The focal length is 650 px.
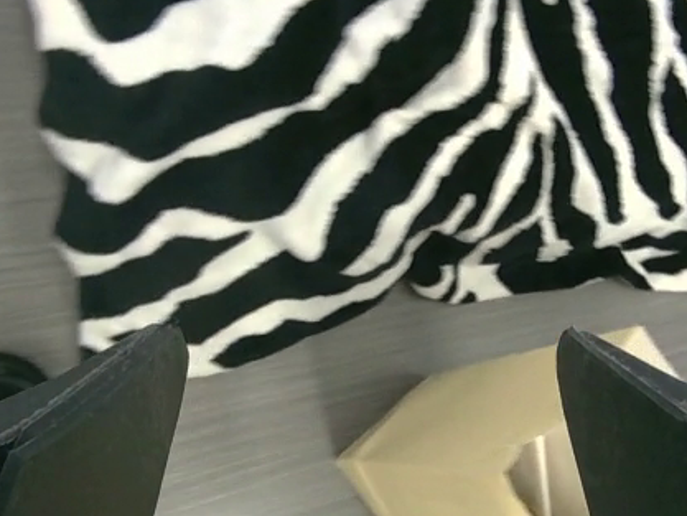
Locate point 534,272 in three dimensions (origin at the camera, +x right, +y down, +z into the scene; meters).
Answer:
(0.184, 0.014, 0.611)

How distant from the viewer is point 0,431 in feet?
0.289

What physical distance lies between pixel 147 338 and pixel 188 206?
0.988 feet

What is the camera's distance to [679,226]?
23.71 inches

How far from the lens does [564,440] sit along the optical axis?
1.485ft

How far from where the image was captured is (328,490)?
0.520 meters

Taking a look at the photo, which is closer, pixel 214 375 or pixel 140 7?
pixel 140 7

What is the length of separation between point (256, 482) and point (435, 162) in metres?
0.281

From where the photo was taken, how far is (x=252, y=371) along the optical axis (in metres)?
0.531

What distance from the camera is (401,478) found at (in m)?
0.401

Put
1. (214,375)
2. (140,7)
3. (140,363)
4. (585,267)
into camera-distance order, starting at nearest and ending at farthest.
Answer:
(140,363)
(140,7)
(214,375)
(585,267)

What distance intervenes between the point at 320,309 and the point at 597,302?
29.6cm

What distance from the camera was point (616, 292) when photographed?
0.646 m

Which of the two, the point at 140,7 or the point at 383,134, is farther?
the point at 383,134

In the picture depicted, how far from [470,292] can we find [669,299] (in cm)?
24.2

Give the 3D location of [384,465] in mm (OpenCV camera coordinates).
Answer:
(27, 136, 423)

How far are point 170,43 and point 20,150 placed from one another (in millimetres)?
218

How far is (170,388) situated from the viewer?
0.142m

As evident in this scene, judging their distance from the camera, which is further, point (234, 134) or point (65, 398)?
point (234, 134)

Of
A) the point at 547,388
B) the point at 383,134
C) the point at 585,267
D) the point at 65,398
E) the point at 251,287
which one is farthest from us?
the point at 585,267

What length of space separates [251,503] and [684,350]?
46.0 centimetres

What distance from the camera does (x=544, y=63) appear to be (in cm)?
45.5

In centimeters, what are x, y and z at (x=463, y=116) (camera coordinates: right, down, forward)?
(8.4, -9.9, 44.7)
